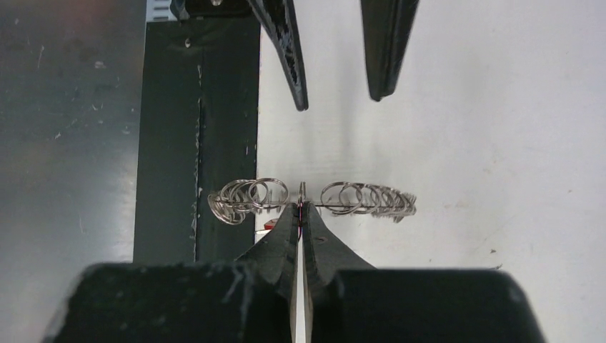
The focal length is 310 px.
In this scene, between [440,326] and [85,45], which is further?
[85,45]

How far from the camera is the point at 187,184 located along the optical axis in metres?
0.323

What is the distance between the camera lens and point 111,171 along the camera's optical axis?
33.1 centimetres

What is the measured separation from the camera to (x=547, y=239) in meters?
0.295

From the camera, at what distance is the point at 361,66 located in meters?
0.316

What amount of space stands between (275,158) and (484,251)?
0.740 ft

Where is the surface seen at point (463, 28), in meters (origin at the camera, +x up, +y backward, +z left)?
(0.149, -0.311, -0.163)

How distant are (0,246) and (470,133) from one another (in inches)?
20.21

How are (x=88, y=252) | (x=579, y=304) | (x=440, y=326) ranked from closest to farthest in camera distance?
1. (x=440, y=326)
2. (x=579, y=304)
3. (x=88, y=252)

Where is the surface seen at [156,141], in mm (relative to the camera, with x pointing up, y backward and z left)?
(35, -329, 158)

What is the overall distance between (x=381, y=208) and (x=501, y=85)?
17.2cm

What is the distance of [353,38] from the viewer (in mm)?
319

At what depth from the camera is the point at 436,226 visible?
0.303m

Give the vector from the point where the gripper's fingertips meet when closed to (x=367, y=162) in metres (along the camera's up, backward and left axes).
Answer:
(0.029, -0.161, -0.066)

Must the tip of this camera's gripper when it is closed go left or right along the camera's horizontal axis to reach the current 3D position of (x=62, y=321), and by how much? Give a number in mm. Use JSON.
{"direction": "left", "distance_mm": 22}

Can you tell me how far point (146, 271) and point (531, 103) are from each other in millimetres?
371

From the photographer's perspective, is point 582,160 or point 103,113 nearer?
point 582,160

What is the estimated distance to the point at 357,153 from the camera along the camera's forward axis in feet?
1.022

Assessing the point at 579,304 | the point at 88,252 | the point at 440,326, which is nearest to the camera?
the point at 440,326

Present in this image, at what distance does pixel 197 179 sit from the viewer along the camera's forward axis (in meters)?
0.322

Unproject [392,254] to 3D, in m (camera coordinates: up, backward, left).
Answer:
(-0.080, -0.305, -0.088)

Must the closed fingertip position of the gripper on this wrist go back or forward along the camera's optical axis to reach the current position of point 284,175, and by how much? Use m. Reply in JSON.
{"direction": "forward", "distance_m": 0.166}

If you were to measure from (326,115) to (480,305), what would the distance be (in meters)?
0.295

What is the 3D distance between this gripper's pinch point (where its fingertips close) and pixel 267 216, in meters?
0.171

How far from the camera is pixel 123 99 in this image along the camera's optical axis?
1.098 ft

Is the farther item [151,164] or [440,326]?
[151,164]

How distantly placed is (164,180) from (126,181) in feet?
0.138
